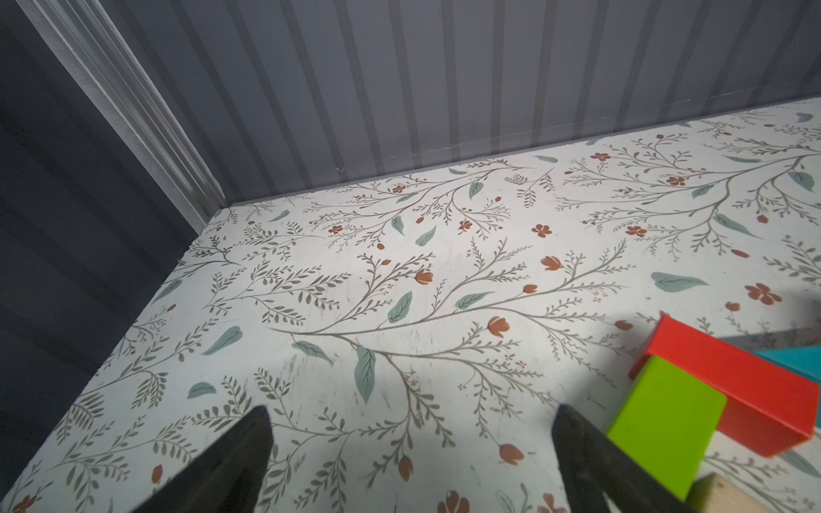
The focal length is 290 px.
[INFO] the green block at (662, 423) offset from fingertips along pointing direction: 1.9 centimetres.
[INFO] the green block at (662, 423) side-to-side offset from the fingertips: Right: 11.0 centimetres.
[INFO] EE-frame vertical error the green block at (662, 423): Down: 3.0 centimetres.
